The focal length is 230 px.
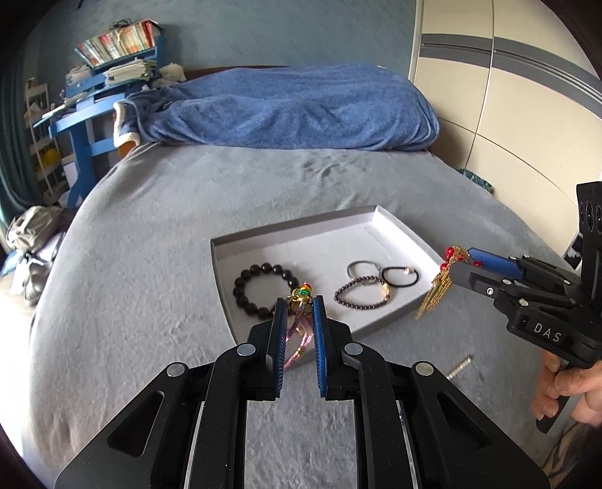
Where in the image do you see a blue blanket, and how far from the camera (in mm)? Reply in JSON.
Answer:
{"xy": [294, 109], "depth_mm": 761}

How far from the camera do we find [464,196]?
58.9cm

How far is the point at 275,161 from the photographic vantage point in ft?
2.08

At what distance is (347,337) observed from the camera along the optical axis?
0.08 metres

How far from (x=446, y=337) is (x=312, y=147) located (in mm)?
777

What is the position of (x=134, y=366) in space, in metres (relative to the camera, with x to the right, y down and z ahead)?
(-0.178, 0.126, 0.175)

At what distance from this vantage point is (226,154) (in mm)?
678

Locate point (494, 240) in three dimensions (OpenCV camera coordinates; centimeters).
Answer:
(46.5, -2.0, 41.6)

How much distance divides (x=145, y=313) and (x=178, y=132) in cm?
73.1

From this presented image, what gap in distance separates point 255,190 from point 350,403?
1.394 ft

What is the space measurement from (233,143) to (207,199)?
1.415ft

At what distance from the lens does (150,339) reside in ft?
0.67

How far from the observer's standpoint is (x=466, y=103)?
3.335 feet

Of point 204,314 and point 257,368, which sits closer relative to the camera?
point 257,368

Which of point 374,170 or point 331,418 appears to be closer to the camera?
point 331,418

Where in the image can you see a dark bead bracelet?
[361, 293]

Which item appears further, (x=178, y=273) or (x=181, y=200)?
(x=181, y=200)

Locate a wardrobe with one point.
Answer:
(527, 113)

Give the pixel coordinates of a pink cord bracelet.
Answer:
(297, 333)

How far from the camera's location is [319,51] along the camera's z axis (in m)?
1.19

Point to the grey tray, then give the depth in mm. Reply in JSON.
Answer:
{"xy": [412, 241], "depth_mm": 341}

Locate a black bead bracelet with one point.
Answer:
[260, 288]

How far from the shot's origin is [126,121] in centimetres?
56.7
